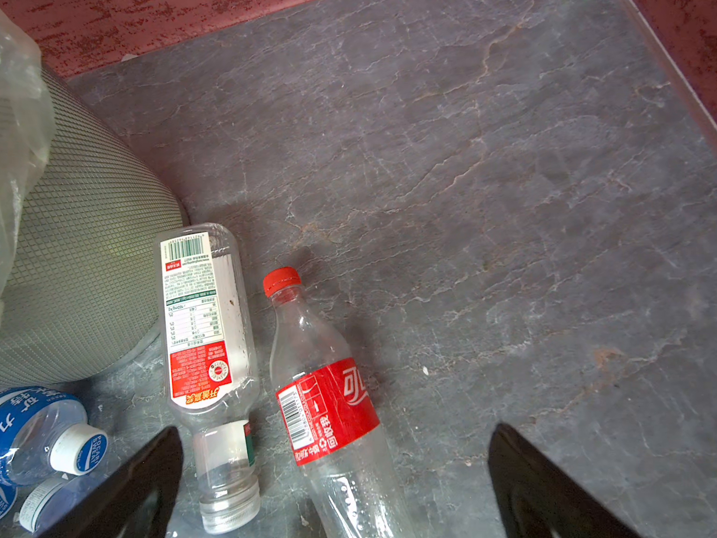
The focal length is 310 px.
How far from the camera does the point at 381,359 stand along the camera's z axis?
0.265m

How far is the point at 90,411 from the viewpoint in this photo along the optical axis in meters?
0.272

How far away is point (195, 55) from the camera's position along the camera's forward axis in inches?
15.32

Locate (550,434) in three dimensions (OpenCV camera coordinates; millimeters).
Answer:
(136, 111, 241)

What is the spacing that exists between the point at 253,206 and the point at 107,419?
228 mm

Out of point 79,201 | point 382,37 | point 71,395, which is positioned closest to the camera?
point 79,201

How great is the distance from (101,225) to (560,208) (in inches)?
14.36

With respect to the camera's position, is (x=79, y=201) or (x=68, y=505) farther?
(x=68, y=505)

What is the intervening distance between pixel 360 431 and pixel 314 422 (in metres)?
0.030

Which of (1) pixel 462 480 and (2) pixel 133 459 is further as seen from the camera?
(1) pixel 462 480

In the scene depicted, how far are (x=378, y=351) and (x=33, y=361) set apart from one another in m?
0.251

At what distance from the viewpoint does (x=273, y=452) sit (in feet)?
0.830

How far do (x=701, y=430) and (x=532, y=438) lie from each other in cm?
10.6

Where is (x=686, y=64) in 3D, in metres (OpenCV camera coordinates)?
(0.347, -0.204, 0.365)

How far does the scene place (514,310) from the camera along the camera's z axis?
267 millimetres

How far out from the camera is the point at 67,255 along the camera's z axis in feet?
0.614

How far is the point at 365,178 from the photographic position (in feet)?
1.031

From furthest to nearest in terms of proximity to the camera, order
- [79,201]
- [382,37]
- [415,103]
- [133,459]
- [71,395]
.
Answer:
1. [382,37]
2. [415,103]
3. [71,395]
4. [79,201]
5. [133,459]

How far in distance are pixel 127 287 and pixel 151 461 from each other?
0.687ft

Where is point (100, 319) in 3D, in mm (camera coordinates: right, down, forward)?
(-198, 36, 225)

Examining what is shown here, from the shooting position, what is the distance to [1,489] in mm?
228

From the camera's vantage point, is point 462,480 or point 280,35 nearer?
point 462,480

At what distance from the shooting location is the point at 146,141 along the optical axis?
0.358 m
